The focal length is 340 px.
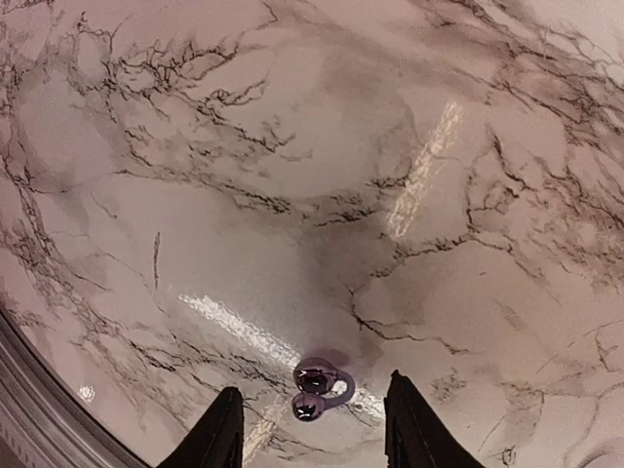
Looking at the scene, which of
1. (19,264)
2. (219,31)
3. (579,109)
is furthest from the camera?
(19,264)

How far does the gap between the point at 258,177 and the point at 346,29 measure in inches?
3.23

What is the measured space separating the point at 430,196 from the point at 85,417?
0.25 meters

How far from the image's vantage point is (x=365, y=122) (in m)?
0.14

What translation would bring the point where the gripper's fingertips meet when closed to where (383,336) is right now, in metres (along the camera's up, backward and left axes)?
(0.007, -0.042, -0.033)

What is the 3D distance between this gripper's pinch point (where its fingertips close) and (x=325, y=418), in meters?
0.06

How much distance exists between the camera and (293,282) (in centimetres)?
14.3

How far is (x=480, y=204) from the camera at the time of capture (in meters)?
0.13

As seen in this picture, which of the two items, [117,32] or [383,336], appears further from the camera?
[117,32]

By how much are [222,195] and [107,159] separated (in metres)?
0.08

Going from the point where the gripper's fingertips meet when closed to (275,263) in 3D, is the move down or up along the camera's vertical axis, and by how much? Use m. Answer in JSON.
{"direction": "up", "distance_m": 0.038}

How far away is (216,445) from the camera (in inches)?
2.46

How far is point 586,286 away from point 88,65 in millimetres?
306

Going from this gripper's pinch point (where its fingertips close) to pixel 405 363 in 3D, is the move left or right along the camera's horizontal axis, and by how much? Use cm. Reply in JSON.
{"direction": "right", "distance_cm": 4.3}

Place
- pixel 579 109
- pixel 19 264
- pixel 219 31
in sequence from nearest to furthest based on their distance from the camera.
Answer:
pixel 579 109 < pixel 219 31 < pixel 19 264

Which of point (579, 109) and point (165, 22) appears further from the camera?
point (165, 22)

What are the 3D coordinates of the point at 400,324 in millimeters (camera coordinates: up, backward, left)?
(-39, -135, -41)

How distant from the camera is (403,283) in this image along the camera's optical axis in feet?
0.44

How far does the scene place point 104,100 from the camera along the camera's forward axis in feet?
0.54

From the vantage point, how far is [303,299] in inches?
5.60

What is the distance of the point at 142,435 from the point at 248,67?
0.697ft

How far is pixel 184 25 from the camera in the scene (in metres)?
0.15

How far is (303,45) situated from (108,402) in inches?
8.97

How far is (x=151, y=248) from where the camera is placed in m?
0.16

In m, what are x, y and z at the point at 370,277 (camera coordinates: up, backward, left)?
(-0.019, -0.137, -0.027)

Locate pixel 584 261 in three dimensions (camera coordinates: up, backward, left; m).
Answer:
(-0.014, -0.118, -0.130)

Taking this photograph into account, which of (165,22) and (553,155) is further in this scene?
(165,22)
